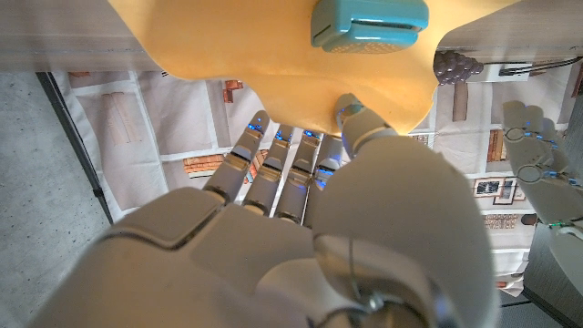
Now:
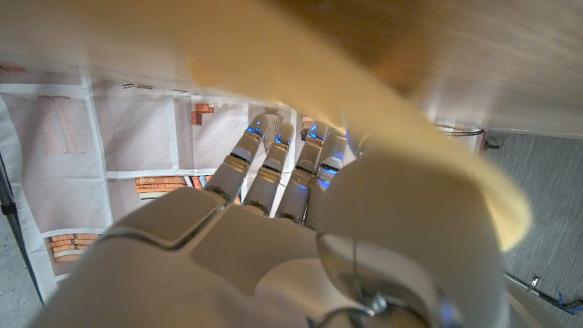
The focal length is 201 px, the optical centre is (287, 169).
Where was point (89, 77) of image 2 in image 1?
[135, 71]
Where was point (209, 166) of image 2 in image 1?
hidden
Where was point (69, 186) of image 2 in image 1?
[135, 170]
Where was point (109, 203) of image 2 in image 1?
[166, 183]
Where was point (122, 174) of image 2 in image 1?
[172, 156]
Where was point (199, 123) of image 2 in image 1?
[231, 100]
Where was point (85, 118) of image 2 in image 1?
[137, 110]
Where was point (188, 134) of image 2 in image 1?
[222, 113]
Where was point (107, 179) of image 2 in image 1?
[162, 162]
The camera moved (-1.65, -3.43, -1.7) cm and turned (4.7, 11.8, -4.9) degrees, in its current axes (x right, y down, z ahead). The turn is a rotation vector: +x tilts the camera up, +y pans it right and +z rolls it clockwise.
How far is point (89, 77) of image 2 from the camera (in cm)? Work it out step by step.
In image 1: (135, 71)
Lens distortion: small, but non-square pixels can throw off triangulation
Estimated depth ≈ 47.4 cm
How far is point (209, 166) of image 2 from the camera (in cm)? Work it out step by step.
In image 1: hidden, so can't triangulate
Estimated depth ≈ 58.3 cm
